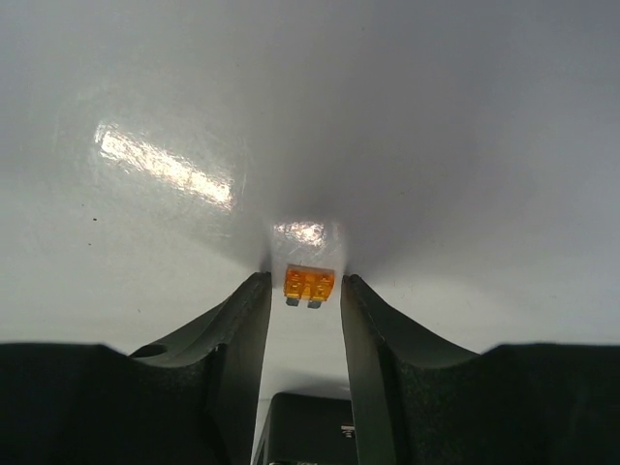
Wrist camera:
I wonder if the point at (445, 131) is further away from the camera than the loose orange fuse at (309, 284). no
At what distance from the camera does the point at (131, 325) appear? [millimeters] around 168mm
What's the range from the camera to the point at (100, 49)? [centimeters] around 10.3cm
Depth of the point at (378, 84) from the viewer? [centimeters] around 10.9cm
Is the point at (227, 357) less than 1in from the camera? no
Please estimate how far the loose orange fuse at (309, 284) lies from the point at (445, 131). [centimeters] around 7.4cm
